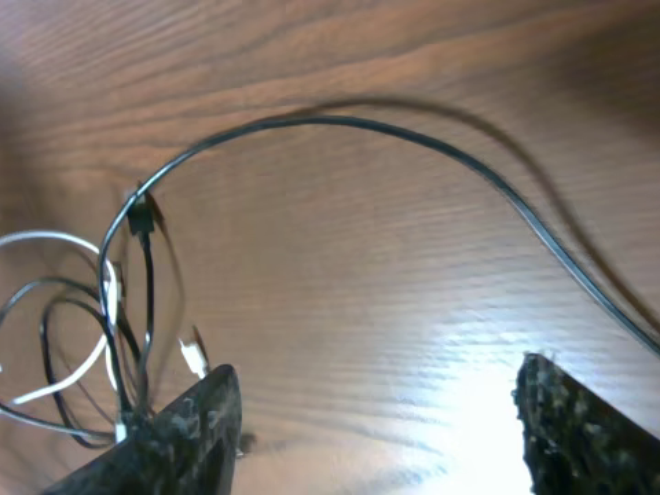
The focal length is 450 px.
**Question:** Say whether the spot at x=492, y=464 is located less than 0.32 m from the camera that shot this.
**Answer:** yes

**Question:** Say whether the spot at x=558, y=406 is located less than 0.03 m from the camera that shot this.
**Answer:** no

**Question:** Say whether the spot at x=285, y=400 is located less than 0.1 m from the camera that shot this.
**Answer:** no

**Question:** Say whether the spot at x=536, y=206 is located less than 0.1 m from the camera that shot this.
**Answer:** no

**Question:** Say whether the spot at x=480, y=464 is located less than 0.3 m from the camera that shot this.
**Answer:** yes

